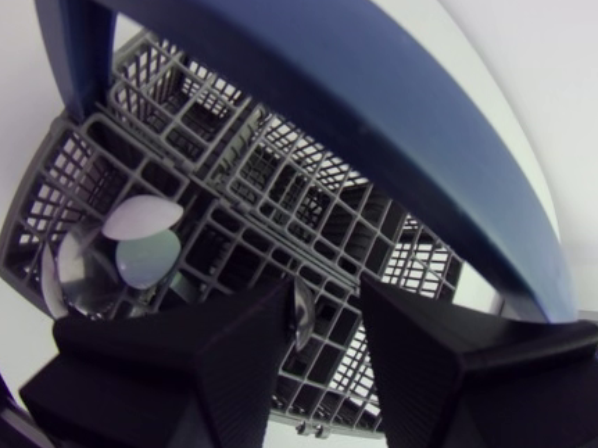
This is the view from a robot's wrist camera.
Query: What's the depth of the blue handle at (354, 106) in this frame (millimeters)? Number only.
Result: 27
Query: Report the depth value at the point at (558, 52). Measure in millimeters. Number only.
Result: 337
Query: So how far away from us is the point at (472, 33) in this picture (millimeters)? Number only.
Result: 421
